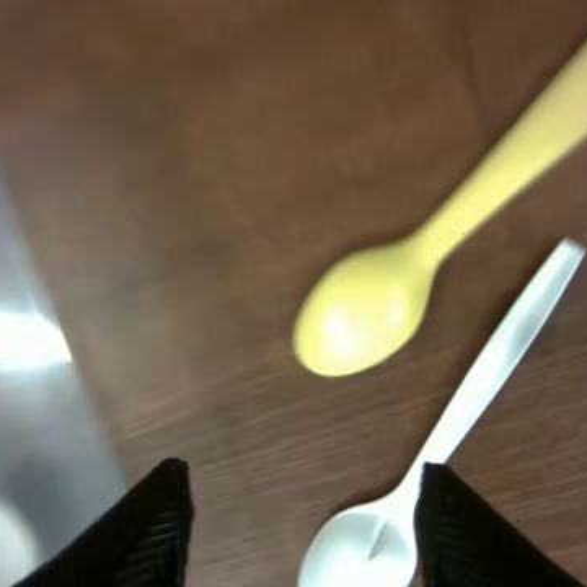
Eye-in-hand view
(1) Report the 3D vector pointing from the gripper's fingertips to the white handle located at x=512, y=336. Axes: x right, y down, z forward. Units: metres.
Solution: [0.069, -0.020, 0.079]
